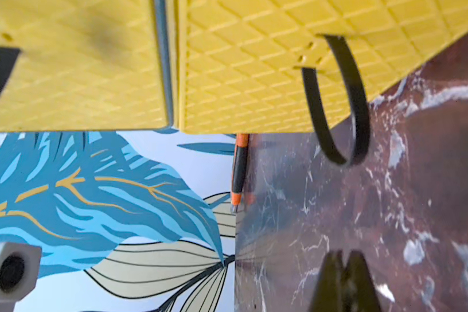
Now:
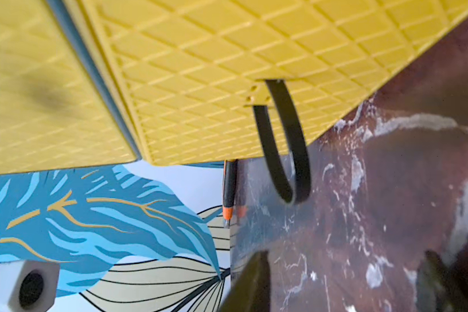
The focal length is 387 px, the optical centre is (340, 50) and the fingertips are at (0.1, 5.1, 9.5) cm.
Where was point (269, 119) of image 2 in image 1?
[317, 83]
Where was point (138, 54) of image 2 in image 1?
out of view
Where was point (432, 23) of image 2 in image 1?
out of view
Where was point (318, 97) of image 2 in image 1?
[371, 62]
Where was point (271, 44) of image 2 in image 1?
out of view
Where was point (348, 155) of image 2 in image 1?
[387, 131]
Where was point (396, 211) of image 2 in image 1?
[445, 185]
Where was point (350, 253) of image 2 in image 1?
[385, 231]
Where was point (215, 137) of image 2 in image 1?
[253, 104]
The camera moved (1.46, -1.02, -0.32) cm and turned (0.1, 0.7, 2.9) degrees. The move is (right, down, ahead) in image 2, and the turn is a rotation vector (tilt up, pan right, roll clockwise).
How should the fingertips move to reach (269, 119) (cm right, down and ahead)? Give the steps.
Match in image 1: (317, 83)
Lens distortion: small
Corrected for the turn = (317, 83) rotated by (-0.1, -0.7, -2.9) degrees = (314, 85)
Shift in x = 314 - 269 = 45 px
Pixels from centre = 314 - 340 = -26 px
Depth = (focal length × move right - pixels from centre × move ahead) / shift = (387 × 1.46 - (-26) × (-0.32)) / 45 = (565.02 - 8.32) / 45 = 556.7 / 45 = 12.4 cm
Right of the camera = (x - centre x) × depth / focal length = (269 - 340) × 12.4 / 387 = -2.3 cm
Down from the camera = (y - centre y) × depth / focal length = (119 - 50) × 12.4 / 387 = 2.2 cm
From the fingertips = (right, down, depth) - fingertips = (-2.3, 2.2, 12.4) - (0.1, 5.1, 9.5) = (-2.4, -2.9, 2.9) cm
Is that point where the fingertips would close? no
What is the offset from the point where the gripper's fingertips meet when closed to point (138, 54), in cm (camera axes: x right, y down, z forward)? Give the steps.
Match in image 1: out of view, so can't triangulate
Depth by eye ≈ 7.8 cm
Right of the camera = (x - centre x) × depth / focal length = (138 - 340) × 7.8 / 387 = -4.1 cm
Down from the camera = (y - centre y) × depth / focal length = (54 - 50) × 7.8 / 387 = 0.1 cm
From the fingertips = (right, down, depth) - fingertips = (-4.1, 0.1, 7.8) - (0.1, 5.1, 9.5) = (-4.2, -5.0, -1.7) cm
Is that point where the fingertips would close? no
